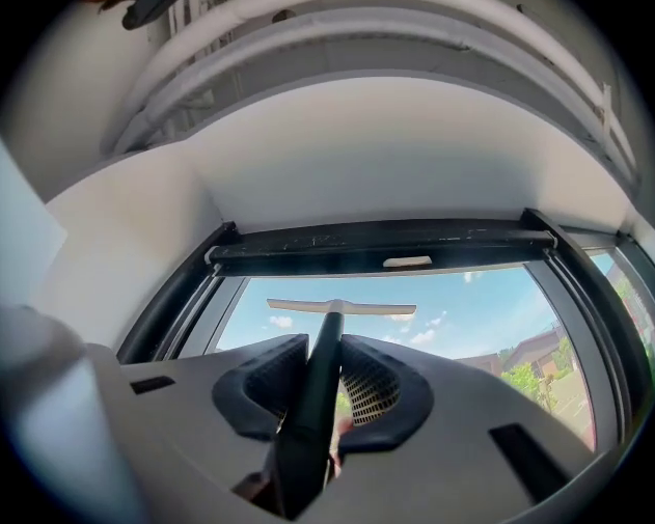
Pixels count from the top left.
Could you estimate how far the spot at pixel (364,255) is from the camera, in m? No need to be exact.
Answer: 0.25 meters
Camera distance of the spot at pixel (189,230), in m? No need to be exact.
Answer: 0.30 meters
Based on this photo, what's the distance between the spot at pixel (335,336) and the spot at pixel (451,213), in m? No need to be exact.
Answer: 0.41 meters
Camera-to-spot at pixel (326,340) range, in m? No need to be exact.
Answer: 0.11 meters
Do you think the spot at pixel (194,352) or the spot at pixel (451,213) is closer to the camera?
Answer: the spot at pixel (194,352)
